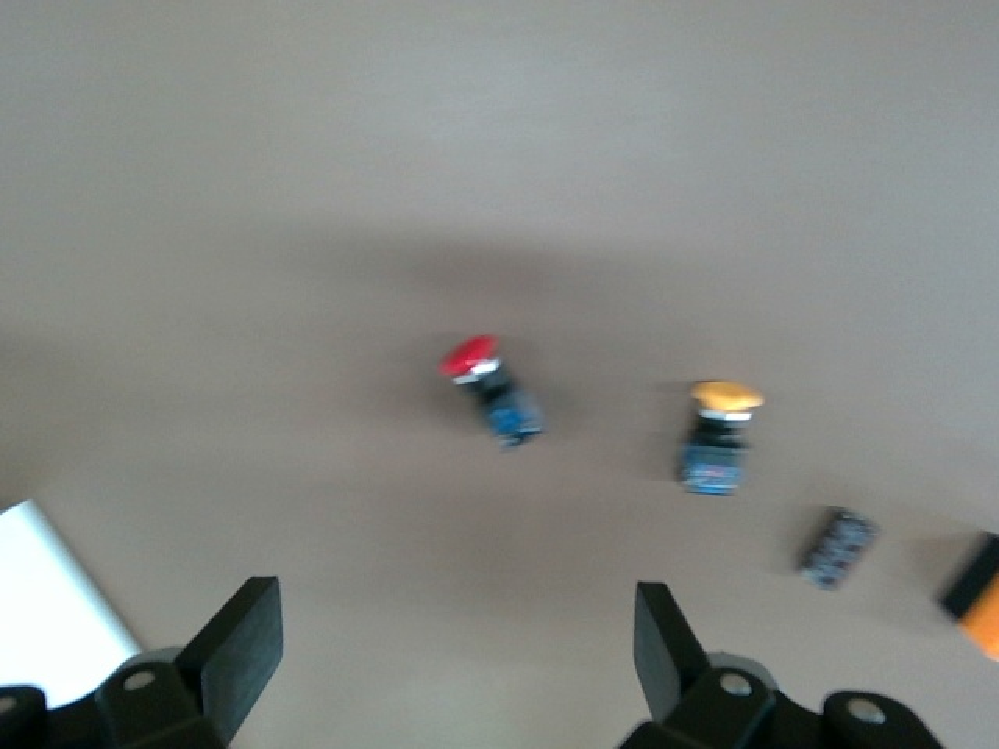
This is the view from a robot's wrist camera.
<question>How far forward, along the gripper's axis, is the orange-capped button near (718, 436) from the tips of the jaws? A rough figure will do. Write numbers in words.</question>
<answer>two hundred sixty-nine millimetres</answer>
<question>Gripper needs to go left or right to reach the orange-capped button near (718, 436)?</question>
<answer>right</answer>
